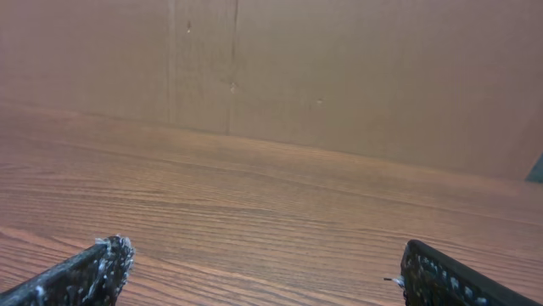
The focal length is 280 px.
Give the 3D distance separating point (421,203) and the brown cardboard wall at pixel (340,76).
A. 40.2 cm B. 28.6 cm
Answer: B
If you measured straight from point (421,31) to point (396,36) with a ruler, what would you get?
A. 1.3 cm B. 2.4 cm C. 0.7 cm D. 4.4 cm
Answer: D
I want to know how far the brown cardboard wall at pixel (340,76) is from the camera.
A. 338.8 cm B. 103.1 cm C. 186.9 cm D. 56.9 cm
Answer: D
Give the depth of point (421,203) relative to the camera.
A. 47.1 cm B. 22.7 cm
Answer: A
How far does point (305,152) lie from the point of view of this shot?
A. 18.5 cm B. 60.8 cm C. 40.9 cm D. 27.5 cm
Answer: B
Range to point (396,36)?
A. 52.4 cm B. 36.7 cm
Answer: A
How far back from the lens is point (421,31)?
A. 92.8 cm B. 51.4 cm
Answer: B
